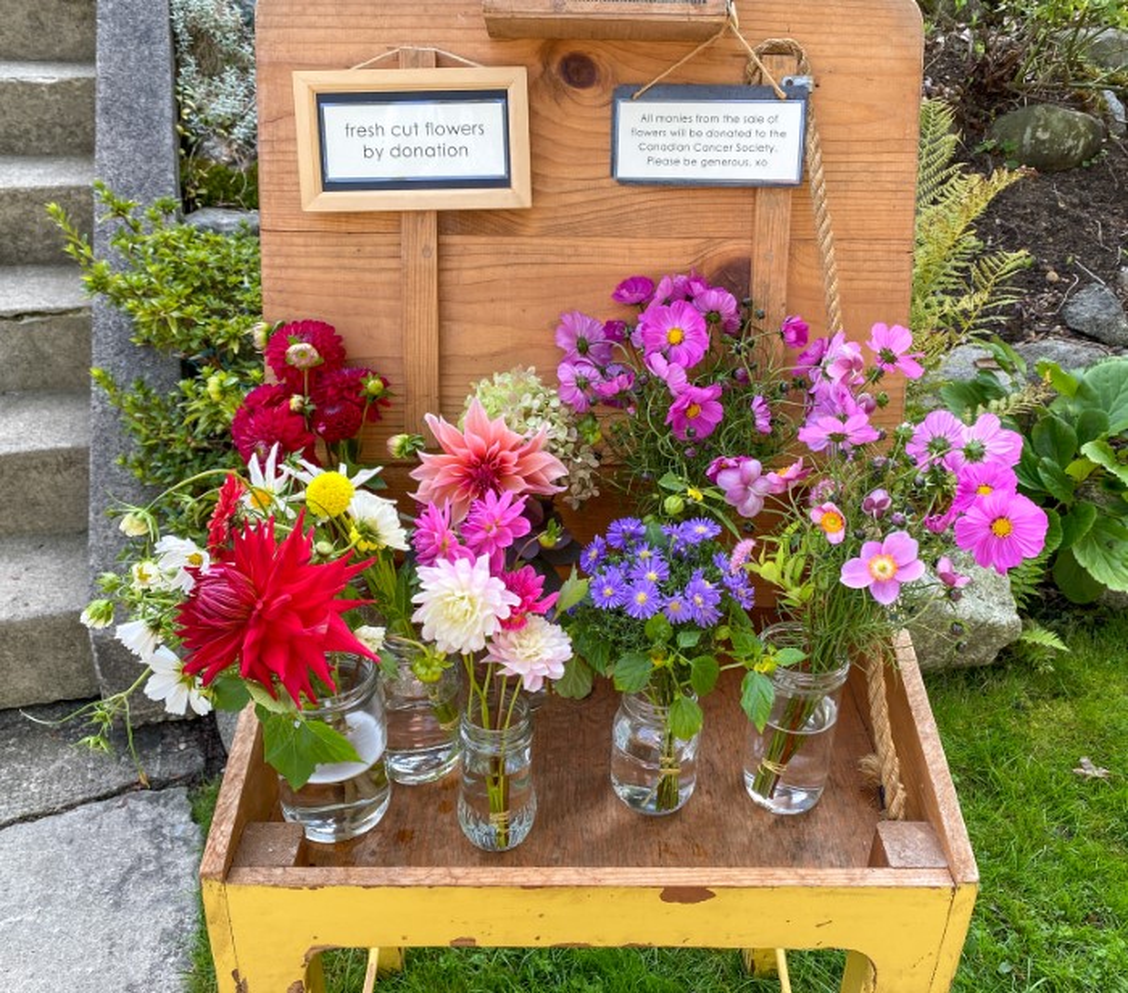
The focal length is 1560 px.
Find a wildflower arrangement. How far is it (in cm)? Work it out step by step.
Pixel: (675, 379)
Edge pixels: (559, 363), (785, 395)
Apparent size = √((785 − 559)² + (395 − 363)²) = 228 px
Physical size ≈ 16.6 cm
Depth = focal length × physical size / apparent size = 1560 × 16.6 / 228 = 113.6 cm
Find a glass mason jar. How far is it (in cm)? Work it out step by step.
Pixel: (793, 732)
Edge pixels: (780, 813), (801, 626)
Apparent size = √((801 − 780)² + (813 − 626)²) = 188 px
Physical size ≈ 13.2 cm
Depth = focal length × physical size / apparent size = 1560 × 13.2 / 188 = 109.5 cm
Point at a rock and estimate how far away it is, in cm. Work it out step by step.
Pixel: (1048, 136)
Edge pixels: (988, 132), (1103, 139)
Apparent size = √((1103 − 988)² + (139 − 132)²) = 115 px
Physical size ≈ 19.0 cm
Depth = focal length × physical size / apparent size = 1560 × 19.0 / 115 = 257.7 cm
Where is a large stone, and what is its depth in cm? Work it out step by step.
Pixel: (969, 619)
Edge pixels: (920, 666), (1009, 581)
Apparent size = √((1009 − 920)² + (666 − 581)²) = 123 px
Physical size ≈ 14.6 cm
Depth = focal length × physical size / apparent size = 1560 × 14.6 / 123 = 185.2 cm
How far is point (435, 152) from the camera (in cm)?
114.6
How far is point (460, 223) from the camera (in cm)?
117.5
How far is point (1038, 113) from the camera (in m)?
2.58
